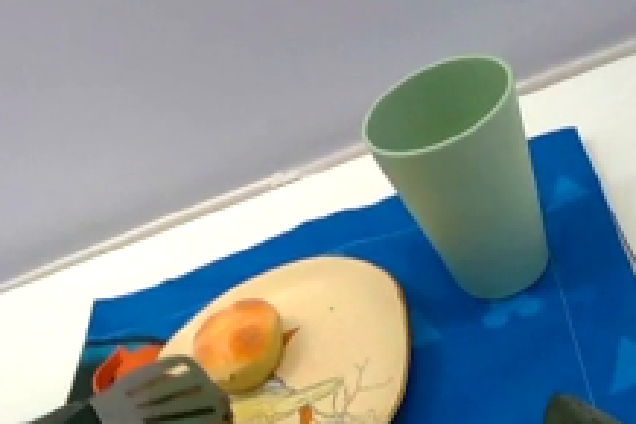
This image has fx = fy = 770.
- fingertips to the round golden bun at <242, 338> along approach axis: 23 cm
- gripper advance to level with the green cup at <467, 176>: 23 cm
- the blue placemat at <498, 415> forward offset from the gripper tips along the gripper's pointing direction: 15 cm
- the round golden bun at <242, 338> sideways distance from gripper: 6 cm to the left
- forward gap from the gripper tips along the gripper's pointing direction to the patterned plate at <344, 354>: 22 cm
